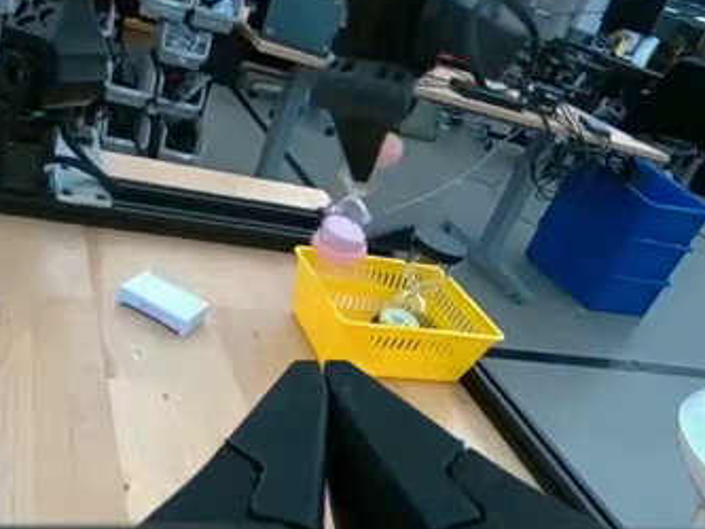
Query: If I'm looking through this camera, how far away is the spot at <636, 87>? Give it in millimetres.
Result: Around 4654 mm.
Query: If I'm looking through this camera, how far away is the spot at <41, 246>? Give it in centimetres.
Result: It's about 53.7 cm away.
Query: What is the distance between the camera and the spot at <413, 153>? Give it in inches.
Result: The camera is 168.8 in from the spot at <413, 153>.
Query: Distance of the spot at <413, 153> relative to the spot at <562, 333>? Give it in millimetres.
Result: My estimate is 1758 mm.
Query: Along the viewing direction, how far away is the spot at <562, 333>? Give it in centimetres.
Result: Close to 288.6 cm.
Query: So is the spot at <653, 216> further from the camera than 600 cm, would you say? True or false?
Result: false
